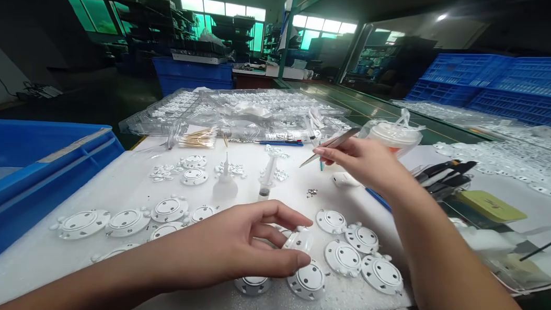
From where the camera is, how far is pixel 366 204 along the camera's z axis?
0.282 meters

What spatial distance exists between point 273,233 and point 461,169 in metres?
0.308

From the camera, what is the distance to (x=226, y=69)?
147.2cm

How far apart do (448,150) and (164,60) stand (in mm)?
1980

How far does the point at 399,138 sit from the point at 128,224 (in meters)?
0.432

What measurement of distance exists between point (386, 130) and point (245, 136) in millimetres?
292

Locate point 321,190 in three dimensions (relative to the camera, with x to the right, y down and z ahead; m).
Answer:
(0.081, 0.085, 0.296)

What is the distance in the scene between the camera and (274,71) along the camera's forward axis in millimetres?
1617

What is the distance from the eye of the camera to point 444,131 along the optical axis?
91.4 cm

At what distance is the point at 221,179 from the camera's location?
218mm

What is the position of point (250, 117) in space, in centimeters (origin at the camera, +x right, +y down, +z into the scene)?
(-7.2, -13.8, 45.8)

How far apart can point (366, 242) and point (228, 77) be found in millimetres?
1826

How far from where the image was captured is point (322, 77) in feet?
6.188

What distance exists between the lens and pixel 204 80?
1499mm

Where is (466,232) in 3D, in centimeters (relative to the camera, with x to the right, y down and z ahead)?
(24.1, 13.0, 21.5)

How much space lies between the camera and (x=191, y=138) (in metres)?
0.357

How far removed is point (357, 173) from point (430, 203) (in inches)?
2.84

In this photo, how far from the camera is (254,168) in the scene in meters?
0.320
